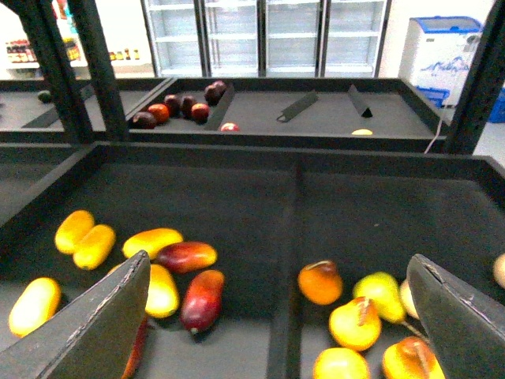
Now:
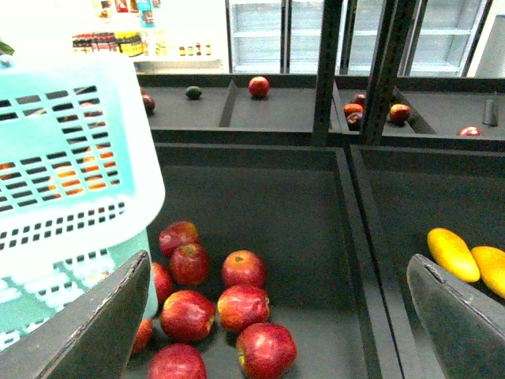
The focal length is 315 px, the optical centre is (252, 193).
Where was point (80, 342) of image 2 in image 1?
on the gripper
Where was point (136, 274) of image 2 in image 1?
on the gripper
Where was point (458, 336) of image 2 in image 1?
on the gripper
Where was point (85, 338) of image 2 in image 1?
on the gripper
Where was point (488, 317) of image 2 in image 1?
on the gripper
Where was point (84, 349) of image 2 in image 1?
on the gripper
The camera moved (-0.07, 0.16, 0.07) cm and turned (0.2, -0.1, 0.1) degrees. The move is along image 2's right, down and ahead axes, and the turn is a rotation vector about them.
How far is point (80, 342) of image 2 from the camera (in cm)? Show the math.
Match in image 1: it moves with the camera, so can't triangulate
Depth by eye ≈ 6.6 cm
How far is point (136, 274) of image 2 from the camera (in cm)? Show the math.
Match in image 1: it moves with the camera, so can't triangulate
Depth by eye ≈ 8.8 cm
